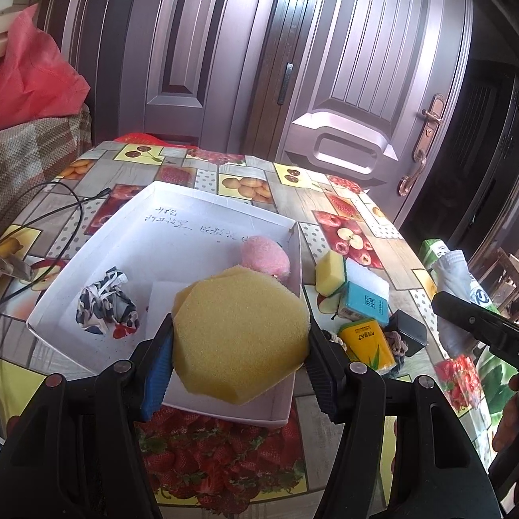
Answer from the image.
Would a 10 cm slot accommodate the big yellow sponge at (x=242, y=339) widthwise? Yes or no?
Yes
Which of these two is further from the camera: the pink sponge at (x=265, y=255), the yellow-green box at (x=366, y=345)?
In terms of distance to the camera, between the pink sponge at (x=265, y=255) and the yellow-green box at (x=366, y=345) the larger belongs to the pink sponge.
So how far away from us is the black-and-white patterned cloth at (x=106, y=305) in this picture, in centimetres?
The distance from the camera to the black-and-white patterned cloth at (x=106, y=305) is 22 cm.
Estimate the camera's range to the big yellow sponge at (x=242, y=339). Give it in centimetres.
The photo places the big yellow sponge at (x=242, y=339) at a depth of 10 cm.
